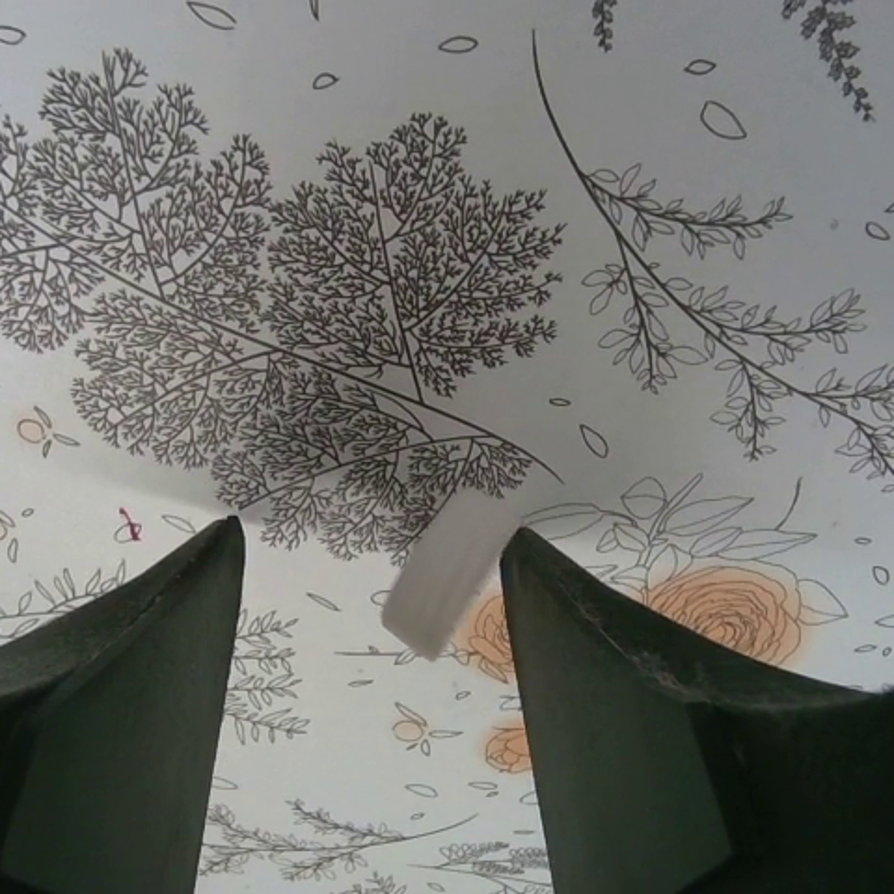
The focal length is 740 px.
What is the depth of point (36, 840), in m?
0.065
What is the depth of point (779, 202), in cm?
12.1
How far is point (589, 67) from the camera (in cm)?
11.3
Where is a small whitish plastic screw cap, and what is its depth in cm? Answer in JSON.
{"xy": [451, 561], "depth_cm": 15.8}
